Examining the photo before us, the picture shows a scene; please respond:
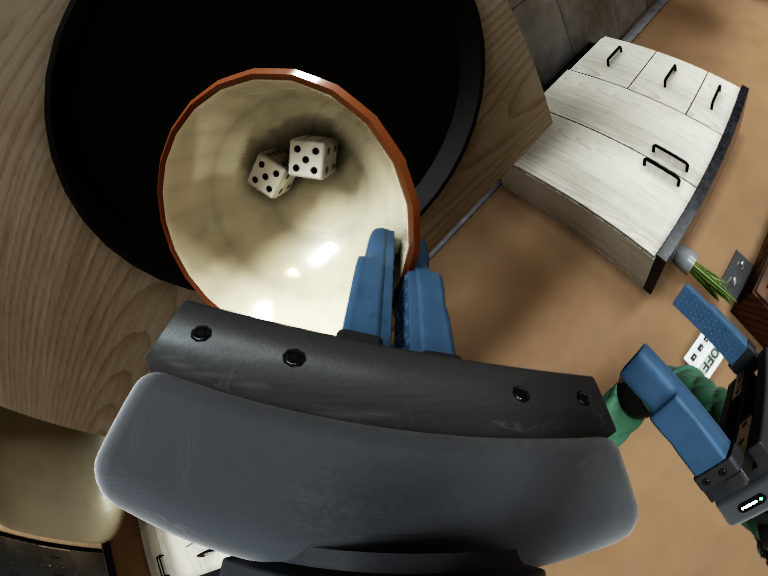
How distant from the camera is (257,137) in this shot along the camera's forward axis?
0.483ft

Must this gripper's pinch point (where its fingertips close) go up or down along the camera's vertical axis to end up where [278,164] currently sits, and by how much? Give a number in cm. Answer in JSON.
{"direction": "up", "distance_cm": 4.6}

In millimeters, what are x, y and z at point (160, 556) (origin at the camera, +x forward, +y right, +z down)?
(1098, -1424, 1710)

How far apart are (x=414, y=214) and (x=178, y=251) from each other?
125 millimetres

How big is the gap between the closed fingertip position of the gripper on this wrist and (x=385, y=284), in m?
0.05

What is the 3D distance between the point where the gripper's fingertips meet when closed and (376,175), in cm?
4.0

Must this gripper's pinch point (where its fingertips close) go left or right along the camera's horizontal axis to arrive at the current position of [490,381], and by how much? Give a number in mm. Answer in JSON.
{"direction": "right", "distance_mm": 18}

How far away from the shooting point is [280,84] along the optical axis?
98 mm

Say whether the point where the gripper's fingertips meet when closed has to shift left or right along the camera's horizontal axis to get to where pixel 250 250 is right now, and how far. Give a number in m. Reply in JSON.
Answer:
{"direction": "left", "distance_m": 0.087}

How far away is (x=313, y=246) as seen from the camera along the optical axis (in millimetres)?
189

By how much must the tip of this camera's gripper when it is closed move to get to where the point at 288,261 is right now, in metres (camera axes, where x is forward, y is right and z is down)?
(0.035, -0.064, 0.002)

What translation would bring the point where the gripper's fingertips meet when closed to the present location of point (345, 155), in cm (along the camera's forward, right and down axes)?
(0.8, -2.6, -5.3)

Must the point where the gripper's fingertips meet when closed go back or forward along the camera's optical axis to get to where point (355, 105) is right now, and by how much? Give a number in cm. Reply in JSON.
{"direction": "back", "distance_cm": 6.1}

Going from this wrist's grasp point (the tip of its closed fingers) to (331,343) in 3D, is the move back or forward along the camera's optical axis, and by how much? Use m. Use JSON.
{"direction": "back", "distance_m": 0.087}

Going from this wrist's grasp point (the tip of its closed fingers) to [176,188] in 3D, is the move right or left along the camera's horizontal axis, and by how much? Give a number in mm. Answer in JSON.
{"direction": "left", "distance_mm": 111}

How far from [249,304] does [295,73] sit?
0.12 meters

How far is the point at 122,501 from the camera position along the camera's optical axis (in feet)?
0.09

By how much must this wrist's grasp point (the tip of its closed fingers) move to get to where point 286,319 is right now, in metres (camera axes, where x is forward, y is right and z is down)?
(0.016, -0.059, 0.036)

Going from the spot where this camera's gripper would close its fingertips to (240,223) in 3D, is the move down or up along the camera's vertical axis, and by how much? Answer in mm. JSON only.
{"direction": "up", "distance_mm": 21}

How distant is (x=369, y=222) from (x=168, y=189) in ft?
0.36
